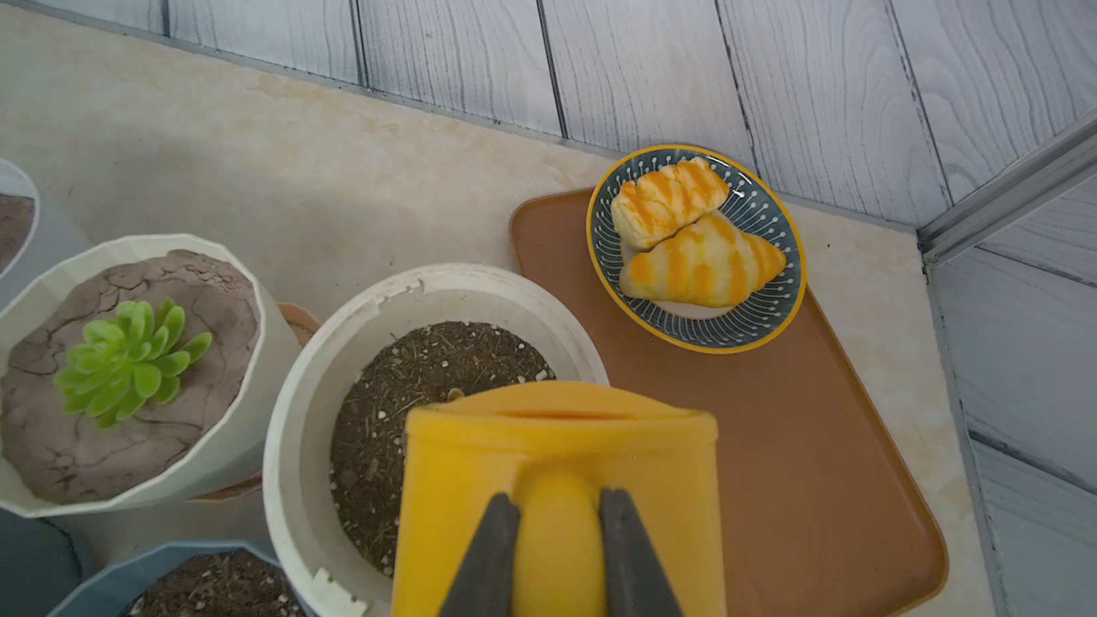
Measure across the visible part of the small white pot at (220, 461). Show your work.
True size ≈ 13.7 cm
Opposite edges: (95, 247), (144, 504)
Size in the image = sqrt((144 - 95)^2 + (504 - 247)^2) = 262 px
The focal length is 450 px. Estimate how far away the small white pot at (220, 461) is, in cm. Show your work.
Distance = focal length * true size / size in the image = 450 * 13.7 / 262 = 23.5 cm
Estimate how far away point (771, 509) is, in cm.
35.3
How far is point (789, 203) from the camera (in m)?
0.497
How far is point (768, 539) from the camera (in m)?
0.343
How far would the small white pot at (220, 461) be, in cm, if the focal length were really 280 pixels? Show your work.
Distance = focal length * true size / size in the image = 280 * 13.7 / 262 = 14.6 cm
